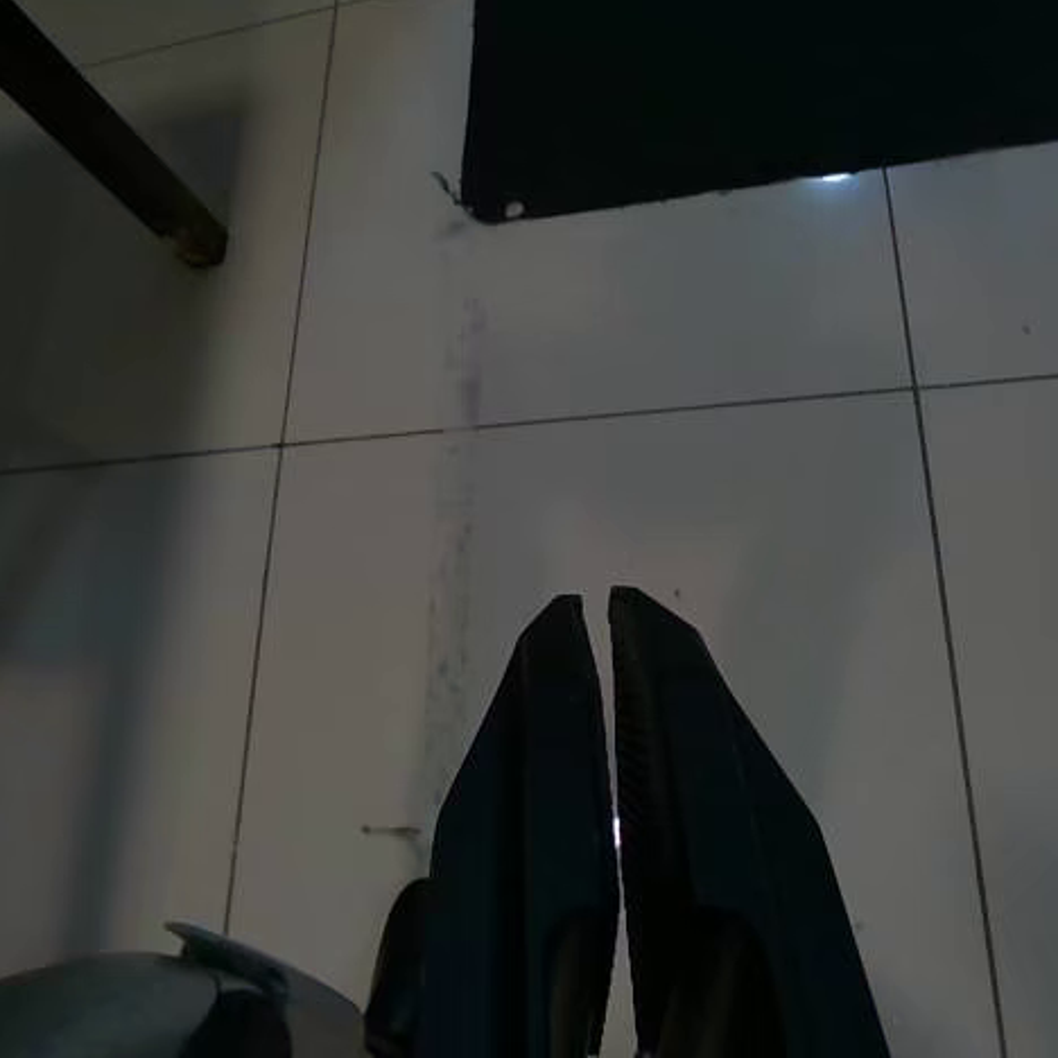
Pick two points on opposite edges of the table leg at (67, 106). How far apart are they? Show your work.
Real size ≈ 5.4 cm
Edges: (45, 130), (89, 84)
Apparent size = √((89 − 45)² + (130 − 84)²) = 64 px
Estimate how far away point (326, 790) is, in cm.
72.9
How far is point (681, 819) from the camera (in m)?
0.074
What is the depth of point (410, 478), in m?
0.807
